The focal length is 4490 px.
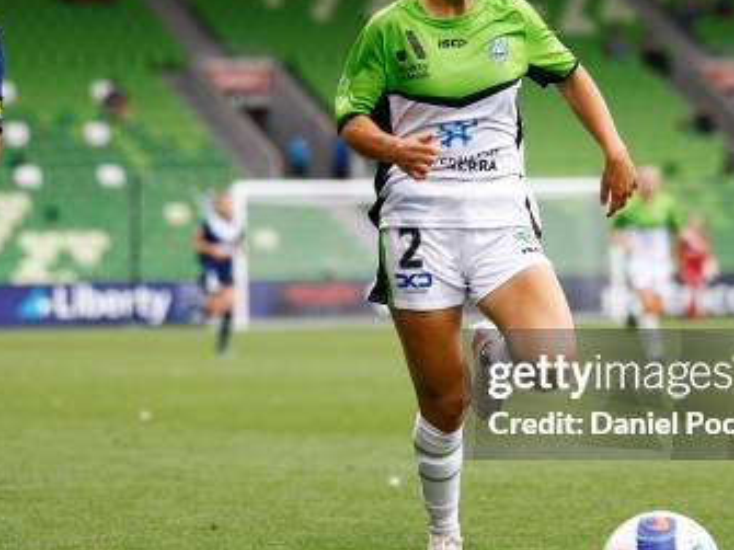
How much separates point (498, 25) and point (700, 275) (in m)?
52.8

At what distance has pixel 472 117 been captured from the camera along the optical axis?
1698cm

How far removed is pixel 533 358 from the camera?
16.6 metres

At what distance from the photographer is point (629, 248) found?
167ft

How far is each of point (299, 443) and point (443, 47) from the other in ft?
49.4

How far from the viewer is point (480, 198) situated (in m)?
17.0

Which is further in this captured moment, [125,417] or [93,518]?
[125,417]

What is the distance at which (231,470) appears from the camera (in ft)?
90.4

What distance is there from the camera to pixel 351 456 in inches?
1163

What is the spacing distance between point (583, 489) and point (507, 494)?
2.12 ft

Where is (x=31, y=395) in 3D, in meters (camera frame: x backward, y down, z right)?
(-42.62, 1.14, -3.18)

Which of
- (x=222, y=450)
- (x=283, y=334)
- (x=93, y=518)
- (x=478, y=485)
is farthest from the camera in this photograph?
(x=283, y=334)

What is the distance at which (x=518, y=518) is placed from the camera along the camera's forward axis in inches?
864

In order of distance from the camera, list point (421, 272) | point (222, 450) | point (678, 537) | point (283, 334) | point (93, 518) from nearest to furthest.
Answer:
1. point (678, 537)
2. point (421, 272)
3. point (93, 518)
4. point (222, 450)
5. point (283, 334)

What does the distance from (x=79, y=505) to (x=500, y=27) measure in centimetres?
658

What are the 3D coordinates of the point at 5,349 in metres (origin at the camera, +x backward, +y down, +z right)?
(-63.14, 1.05, -5.08)

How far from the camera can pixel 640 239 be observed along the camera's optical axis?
50892 millimetres

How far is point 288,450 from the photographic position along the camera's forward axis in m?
30.6

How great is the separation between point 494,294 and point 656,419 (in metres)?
16.3

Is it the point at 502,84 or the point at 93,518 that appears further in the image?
the point at 93,518

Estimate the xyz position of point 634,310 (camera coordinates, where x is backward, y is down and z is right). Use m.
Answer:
(-51.24, 0.40, 3.05)

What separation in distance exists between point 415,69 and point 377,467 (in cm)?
1116

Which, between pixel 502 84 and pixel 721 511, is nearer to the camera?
pixel 502 84
